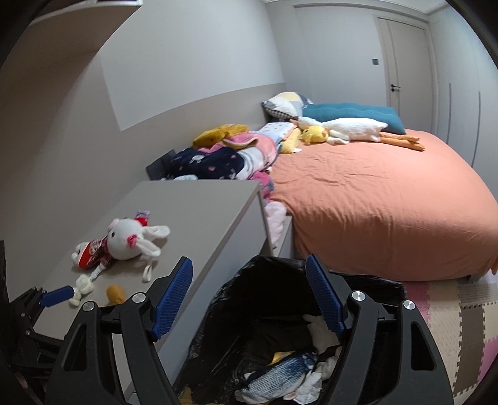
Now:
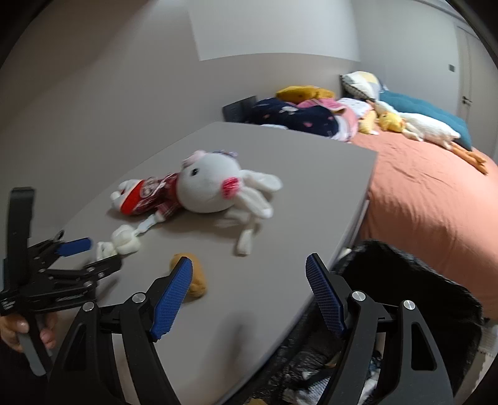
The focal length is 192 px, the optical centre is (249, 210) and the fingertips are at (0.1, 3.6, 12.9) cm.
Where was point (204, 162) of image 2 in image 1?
[118, 227]
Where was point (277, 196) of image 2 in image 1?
[170, 239]
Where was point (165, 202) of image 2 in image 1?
[104, 256]
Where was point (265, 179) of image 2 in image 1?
[159, 230]
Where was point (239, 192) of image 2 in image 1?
[137, 243]
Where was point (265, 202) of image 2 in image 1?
[155, 246]
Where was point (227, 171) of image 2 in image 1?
[130, 230]
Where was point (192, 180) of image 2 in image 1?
[112, 239]
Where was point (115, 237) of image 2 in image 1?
[77, 283]
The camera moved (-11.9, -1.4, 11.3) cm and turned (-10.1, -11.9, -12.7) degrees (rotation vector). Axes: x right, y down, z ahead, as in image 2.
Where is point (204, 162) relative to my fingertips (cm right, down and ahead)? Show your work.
Same point in image 1: (118, 227)
Lens distortion: too large to triangulate
Estimated depth ≈ 21.8 cm
Right of the camera ≈ -5.2 cm
Down from the camera ≈ -5.6 cm
Offset = (right, down, depth) - fingertips = (-5.2, -5.6, 21.8) - (0.1, 3.6, 12.9) = (-5.3, -9.2, 8.9) cm
Is that point where the fingertips would close? no
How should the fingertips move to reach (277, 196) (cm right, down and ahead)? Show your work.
Same point in image 1: (170, 239)
Lens distortion: too large to triangulate
Estimated depth ≈ 26.0 cm
Right of the camera = (x - centre x) · depth / focal length = (277 - 249) · 26.0 / 192 = 3.8 cm
Down from the camera = (y - centre y) · depth / focal length = (196 - 210) · 26.0 / 192 = -1.9 cm
Offset = (right, down, depth) - fingertips = (3.8, -1.9, 26.0) - (0.1, 3.6, 12.9) = (3.7, -5.5, 13.1) cm
Is that point where the fingertips would close? no
